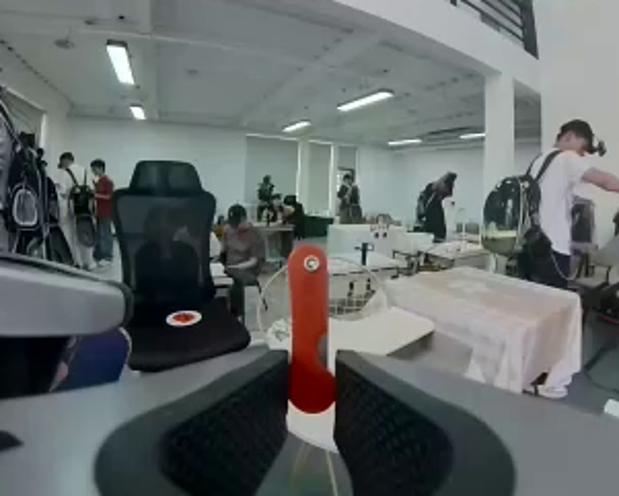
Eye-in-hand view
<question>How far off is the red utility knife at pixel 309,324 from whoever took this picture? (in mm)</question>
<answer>110 millimetres</answer>
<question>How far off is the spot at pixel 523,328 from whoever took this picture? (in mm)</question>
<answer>839 millimetres</answer>
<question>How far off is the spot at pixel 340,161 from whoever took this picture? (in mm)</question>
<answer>5000 millimetres</answer>
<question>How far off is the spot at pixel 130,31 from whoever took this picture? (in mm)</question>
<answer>2181 millimetres</answer>
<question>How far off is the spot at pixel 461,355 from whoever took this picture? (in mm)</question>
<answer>645 millimetres</answer>
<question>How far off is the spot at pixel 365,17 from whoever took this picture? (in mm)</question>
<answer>1861 millimetres</answer>
